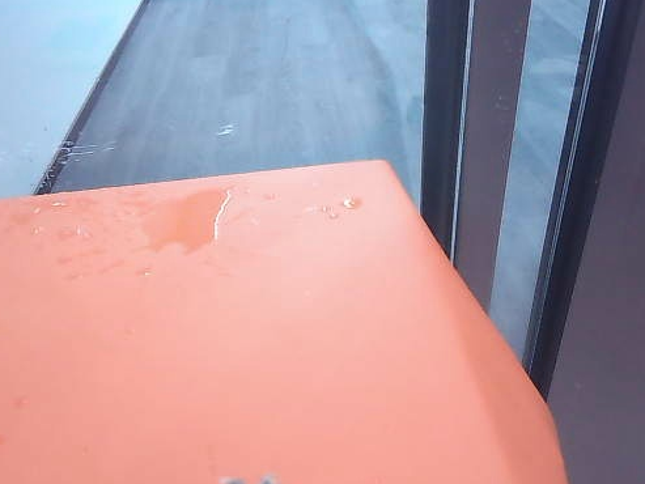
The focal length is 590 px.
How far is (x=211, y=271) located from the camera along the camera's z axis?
38.8cm

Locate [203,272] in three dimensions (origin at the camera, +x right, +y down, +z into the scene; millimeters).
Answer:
(-78, 20, 388)

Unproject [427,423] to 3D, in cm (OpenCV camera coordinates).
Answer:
(5.0, 8.6, 28.3)

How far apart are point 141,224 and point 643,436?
25.25 inches

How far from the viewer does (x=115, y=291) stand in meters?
0.38

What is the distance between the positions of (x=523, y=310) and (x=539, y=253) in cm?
7.4

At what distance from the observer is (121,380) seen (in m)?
0.32

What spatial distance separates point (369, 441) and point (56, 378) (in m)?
0.17

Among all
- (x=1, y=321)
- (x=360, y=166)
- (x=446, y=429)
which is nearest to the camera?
(x=446, y=429)

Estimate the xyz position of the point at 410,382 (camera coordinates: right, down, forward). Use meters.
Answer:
(0.045, 0.072, 0.304)

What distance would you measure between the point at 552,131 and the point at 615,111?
0.05 metres

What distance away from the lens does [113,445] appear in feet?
0.94

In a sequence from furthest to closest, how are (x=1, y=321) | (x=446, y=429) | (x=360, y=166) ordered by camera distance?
(x=360, y=166) → (x=1, y=321) → (x=446, y=429)

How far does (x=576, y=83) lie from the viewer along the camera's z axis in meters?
0.46

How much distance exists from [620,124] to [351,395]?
13.09 inches

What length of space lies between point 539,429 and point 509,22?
0.28 m

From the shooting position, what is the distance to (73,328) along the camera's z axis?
354mm

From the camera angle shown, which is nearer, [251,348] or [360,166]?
[251,348]

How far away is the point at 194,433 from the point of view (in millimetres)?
288

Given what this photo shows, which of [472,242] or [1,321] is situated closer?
[1,321]

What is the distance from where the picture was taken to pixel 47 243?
0.43 metres

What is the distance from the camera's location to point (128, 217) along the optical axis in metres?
0.45

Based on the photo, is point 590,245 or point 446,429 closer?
point 446,429
